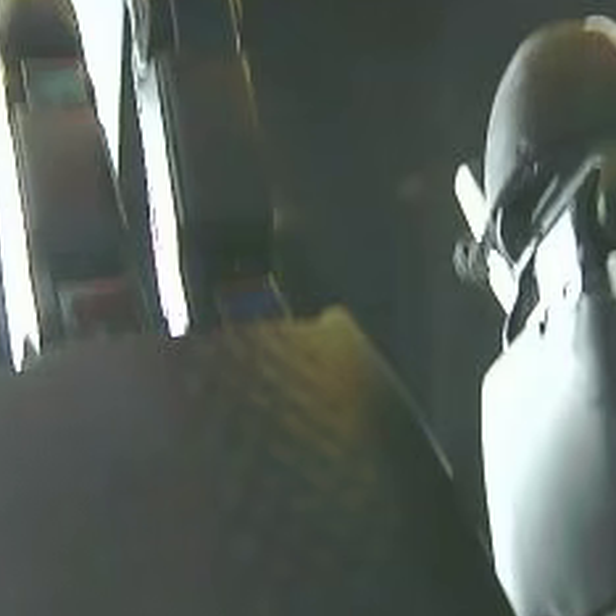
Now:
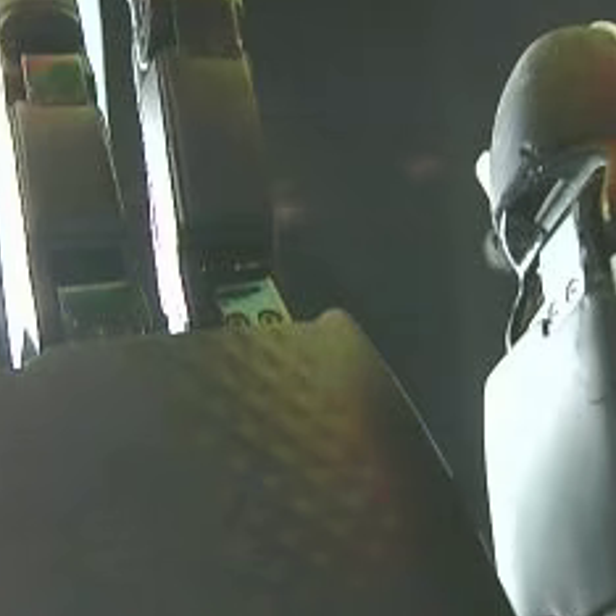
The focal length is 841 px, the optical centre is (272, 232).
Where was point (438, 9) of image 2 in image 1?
[438, 36]
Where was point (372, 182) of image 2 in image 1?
[359, 194]
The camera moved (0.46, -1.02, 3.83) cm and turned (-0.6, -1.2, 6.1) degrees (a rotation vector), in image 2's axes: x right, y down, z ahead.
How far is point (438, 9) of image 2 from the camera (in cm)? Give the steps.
Same point in image 1: (438, 36)
Lens distortion: small
Without the rotation = (438, 36) rotated by (0.6, 1.2, -6.1) degrees = (434, 8)
Shift in x = 434 - 438 = -4 px, too small to triangulate
Depth: about 74.5 cm
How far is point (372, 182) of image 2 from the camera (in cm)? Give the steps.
Same point in image 1: (359, 194)
Lens distortion: small
Without the rotation = (359, 194) rotated by (0.6, 1.2, -6.1) degrees = (372, 175)
Shift in y = 175 - 182 = -7 px, too small to triangulate
Depth: about 81.0 cm
